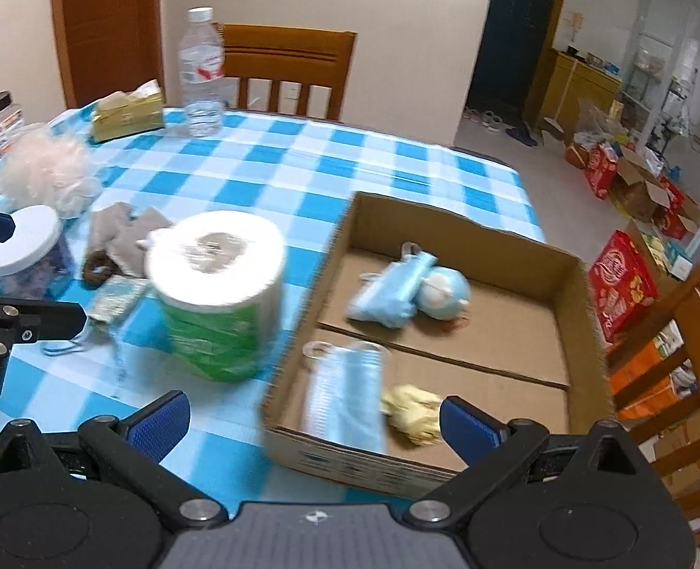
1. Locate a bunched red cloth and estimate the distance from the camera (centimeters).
I don't see a bunched red cloth.
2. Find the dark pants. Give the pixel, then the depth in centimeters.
I don't see the dark pants anywhere in the frame.
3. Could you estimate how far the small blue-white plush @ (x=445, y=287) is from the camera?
The small blue-white plush @ (x=445, y=287) sits about 33.1 centimeters away.
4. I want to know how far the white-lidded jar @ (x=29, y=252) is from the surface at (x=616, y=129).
It's about 426.0 centimeters.
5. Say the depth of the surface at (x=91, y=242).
37.4 centimeters or so.
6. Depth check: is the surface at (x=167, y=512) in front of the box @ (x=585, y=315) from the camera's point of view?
yes
